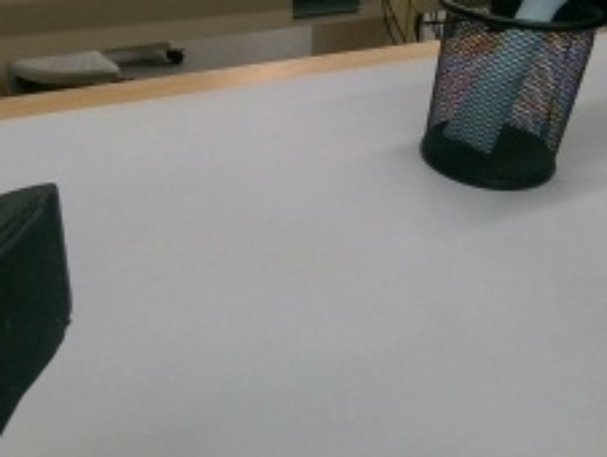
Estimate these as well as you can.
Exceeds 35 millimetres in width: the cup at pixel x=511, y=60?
yes
